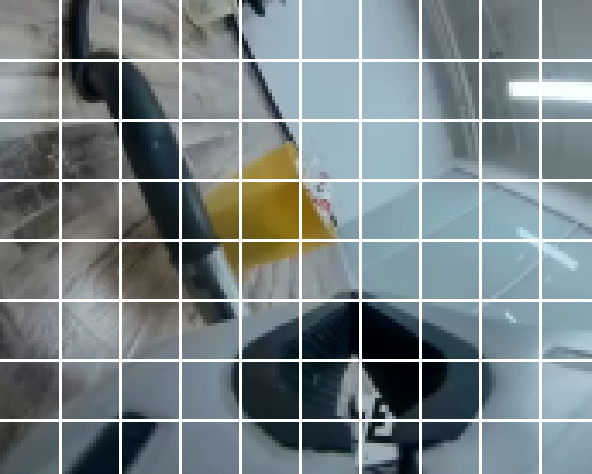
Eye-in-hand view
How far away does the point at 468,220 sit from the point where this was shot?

~1.95 m

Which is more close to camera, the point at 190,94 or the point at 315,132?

the point at 190,94

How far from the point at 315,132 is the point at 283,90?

~0.76 m

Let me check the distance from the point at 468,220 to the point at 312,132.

~2.40 m

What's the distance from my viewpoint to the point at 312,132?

~2.82 m

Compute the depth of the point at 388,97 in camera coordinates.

~2.47 m

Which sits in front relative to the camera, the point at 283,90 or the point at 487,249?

the point at 487,249

